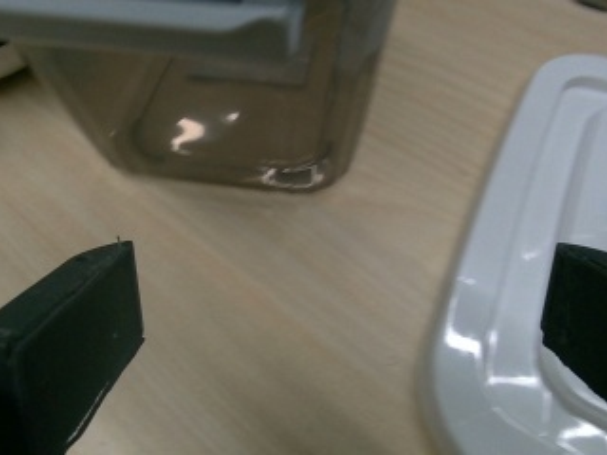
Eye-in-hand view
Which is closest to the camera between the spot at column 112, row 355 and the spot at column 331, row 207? spot at column 112, row 355
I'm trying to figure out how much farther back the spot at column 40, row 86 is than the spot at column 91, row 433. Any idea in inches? 3.8
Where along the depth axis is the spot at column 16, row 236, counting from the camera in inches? 7.3
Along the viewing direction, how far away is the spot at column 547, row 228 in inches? 7.4
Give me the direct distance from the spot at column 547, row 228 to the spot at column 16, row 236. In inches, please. 9.5
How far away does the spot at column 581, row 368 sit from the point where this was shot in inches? 3.0
